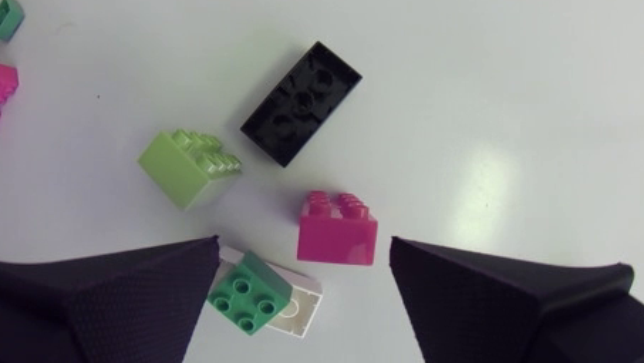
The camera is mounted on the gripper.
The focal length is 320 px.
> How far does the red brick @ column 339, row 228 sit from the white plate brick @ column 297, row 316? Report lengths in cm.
7.9 centimetres
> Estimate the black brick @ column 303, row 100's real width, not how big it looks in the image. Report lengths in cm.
3.2 centimetres
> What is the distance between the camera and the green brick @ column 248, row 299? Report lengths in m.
0.148 metres
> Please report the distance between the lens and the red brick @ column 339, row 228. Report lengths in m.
0.125 metres
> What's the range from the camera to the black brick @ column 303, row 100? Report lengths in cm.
16.8 centimetres
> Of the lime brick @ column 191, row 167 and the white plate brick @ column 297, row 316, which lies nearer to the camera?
the lime brick
